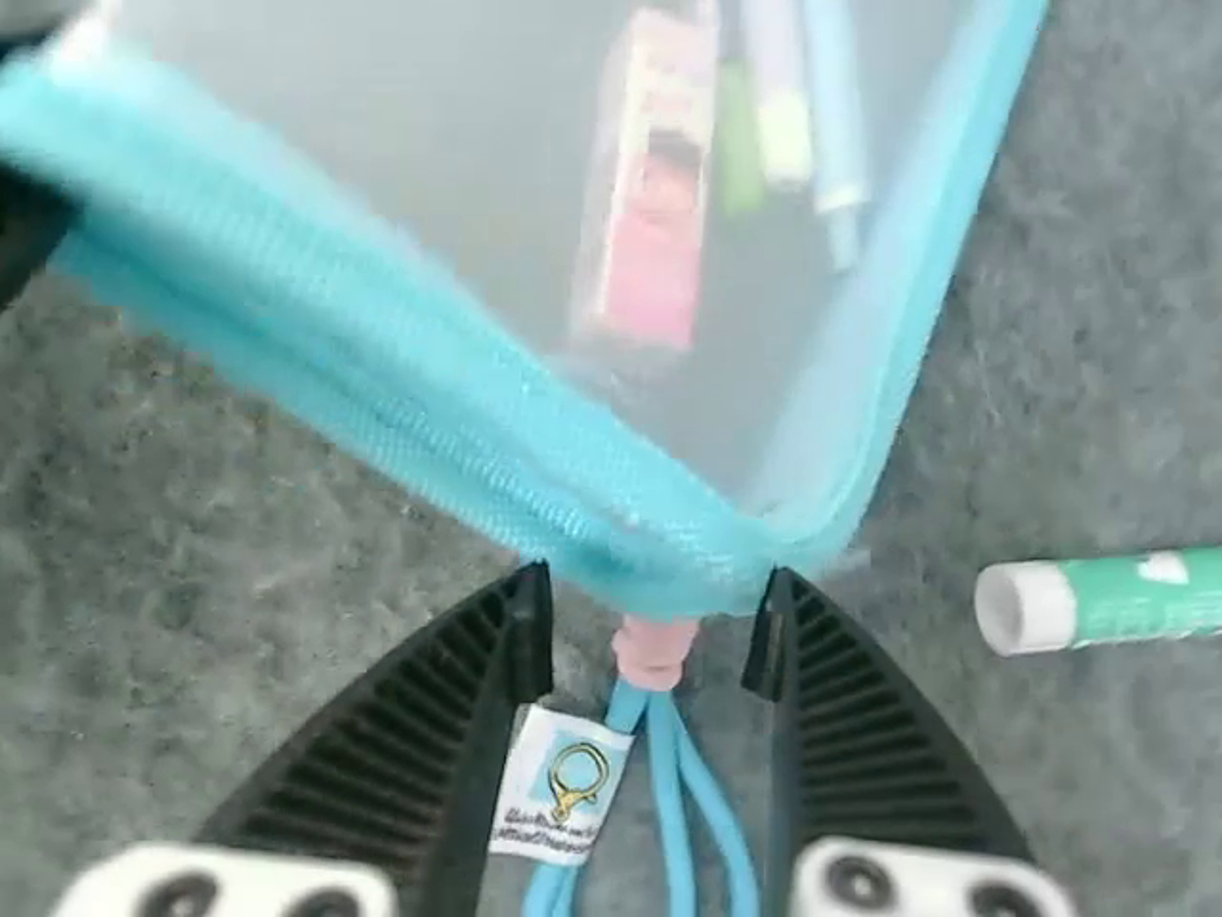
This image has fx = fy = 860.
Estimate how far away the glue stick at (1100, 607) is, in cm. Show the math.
Physical span ~ 1.7 cm
Edge pixels: (1096, 560), (1103, 640)
Span in the image = sqrt((1103 - 1096)**2 + (640 - 560)**2) = 80 px
Depth = focal length * physical span / span in the image = 860 * 1.7 / 80 = 18.3 cm
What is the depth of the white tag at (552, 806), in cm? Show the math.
Physical span ~ 3.0 cm
Edge pixels: (537, 859), (578, 720)
Span in the image = sqrt((578 - 537)**2 + (859 - 720)**2) = 145 px
Depth = focal length * physical span / span in the image = 860 * 3.0 / 145 = 17.8 cm
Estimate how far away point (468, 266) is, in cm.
17.4
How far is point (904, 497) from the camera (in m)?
0.198
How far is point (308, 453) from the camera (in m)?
0.178
